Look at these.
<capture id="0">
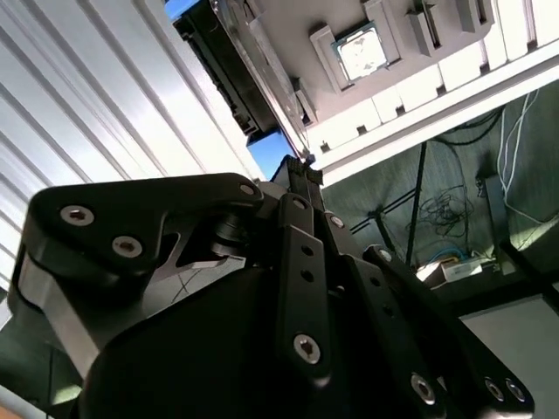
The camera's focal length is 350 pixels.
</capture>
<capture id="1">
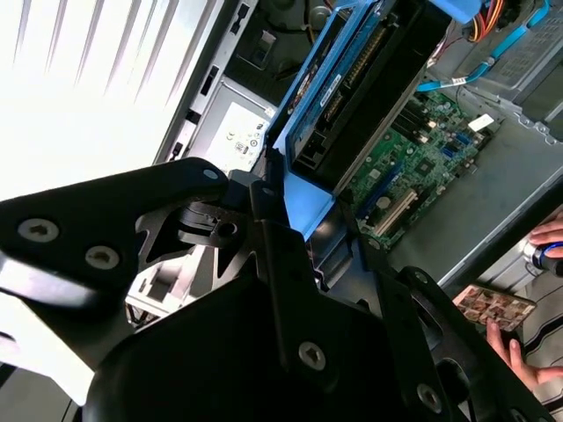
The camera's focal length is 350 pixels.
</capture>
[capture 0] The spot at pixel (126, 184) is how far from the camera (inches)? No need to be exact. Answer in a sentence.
From where the picture was taken, the spot at pixel (126, 184) is about 3in away.
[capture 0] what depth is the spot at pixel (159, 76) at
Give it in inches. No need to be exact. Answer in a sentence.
Measured from the camera, the spot at pixel (159, 76) is 12in away.
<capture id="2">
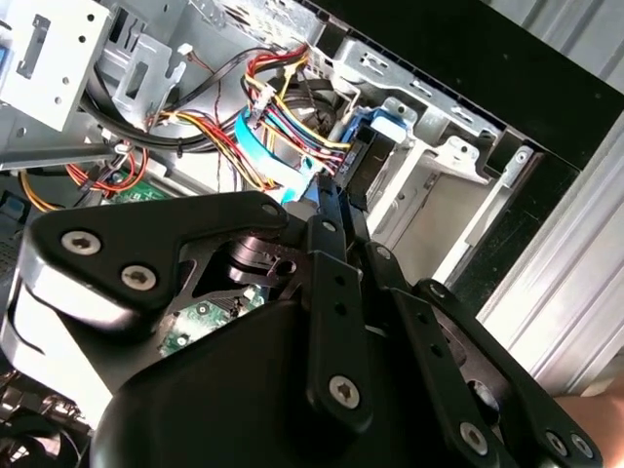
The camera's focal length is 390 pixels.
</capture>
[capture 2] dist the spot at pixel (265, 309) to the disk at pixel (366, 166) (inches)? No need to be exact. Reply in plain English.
Straight-line distance, the spot at pixel (265, 309) to the disk at pixel (366, 166): 5in.
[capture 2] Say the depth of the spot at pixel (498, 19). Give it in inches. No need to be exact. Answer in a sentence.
The spot at pixel (498, 19) sits 6in from the camera.
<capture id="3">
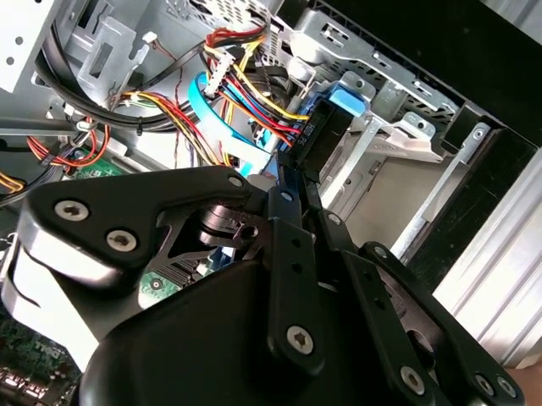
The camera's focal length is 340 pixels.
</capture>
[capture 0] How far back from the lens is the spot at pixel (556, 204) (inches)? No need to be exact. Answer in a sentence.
In camera coordinates, the spot at pixel (556, 204) has a depth of 53in.
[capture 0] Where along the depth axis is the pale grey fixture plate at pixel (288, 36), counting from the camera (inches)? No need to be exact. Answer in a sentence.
The camera sees the pale grey fixture plate at pixel (288, 36) at a depth of 11in.
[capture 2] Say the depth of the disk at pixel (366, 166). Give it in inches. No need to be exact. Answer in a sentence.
The distance between the lens and the disk at pixel (366, 166) is 8in.
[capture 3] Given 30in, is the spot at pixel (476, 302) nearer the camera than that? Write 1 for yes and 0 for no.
1
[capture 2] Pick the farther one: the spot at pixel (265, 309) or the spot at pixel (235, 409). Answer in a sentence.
Of the spot at pixel (265, 309) and the spot at pixel (235, 409), the more remote from the camera is the spot at pixel (265, 309).
